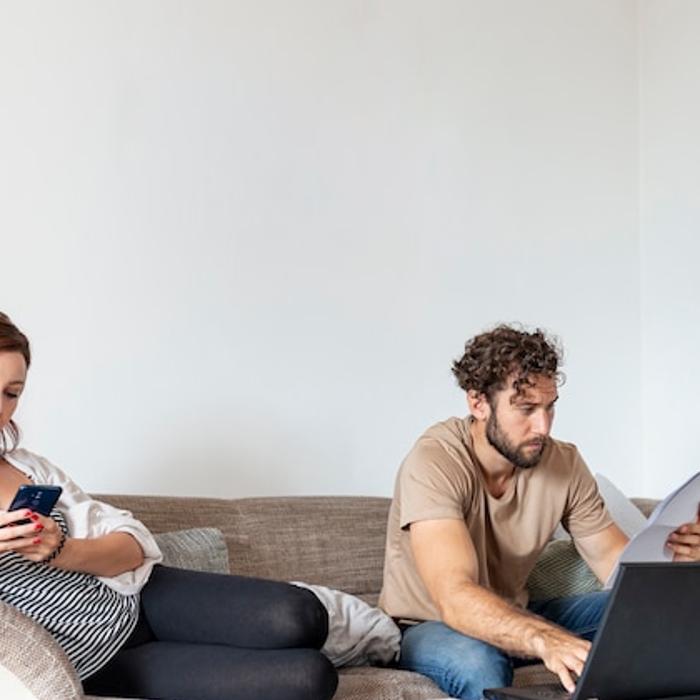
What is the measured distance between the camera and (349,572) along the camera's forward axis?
3284 mm

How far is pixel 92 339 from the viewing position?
10.9ft

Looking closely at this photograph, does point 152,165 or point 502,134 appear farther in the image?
point 502,134

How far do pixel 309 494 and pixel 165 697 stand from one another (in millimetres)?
1276

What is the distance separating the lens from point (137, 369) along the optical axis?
3390mm

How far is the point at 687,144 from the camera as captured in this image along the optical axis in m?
4.18

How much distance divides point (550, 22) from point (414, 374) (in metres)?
1.21

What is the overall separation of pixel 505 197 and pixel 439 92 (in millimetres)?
375

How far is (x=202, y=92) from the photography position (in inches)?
139

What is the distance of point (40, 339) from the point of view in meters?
3.26

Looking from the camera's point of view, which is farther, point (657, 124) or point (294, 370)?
point (657, 124)

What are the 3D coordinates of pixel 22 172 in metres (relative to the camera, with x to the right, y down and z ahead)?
(-0.78, -0.42, 3.25)

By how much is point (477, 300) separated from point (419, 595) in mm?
1325

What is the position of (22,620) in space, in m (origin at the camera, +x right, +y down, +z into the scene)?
(-0.53, 0.44, 2.25)

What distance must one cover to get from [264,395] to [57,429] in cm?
57

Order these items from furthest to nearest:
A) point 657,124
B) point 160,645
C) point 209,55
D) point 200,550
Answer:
1. point 657,124
2. point 209,55
3. point 200,550
4. point 160,645

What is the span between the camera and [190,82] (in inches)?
138

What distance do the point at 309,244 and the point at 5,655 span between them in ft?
5.71

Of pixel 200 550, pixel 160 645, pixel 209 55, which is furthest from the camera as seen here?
pixel 209 55

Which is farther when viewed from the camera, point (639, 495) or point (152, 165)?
point (639, 495)

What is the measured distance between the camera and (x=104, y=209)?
3360mm

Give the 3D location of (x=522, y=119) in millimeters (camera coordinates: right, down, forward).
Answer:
(521, -697, 4123)

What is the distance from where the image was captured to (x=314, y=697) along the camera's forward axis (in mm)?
2375
